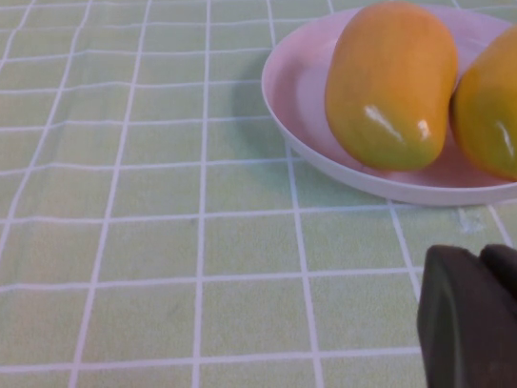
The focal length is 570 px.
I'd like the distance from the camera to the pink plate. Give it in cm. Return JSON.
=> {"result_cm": 37.5}
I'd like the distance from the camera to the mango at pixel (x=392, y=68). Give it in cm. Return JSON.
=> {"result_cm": 28.0}
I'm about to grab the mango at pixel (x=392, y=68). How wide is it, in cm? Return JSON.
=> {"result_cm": 6.4}
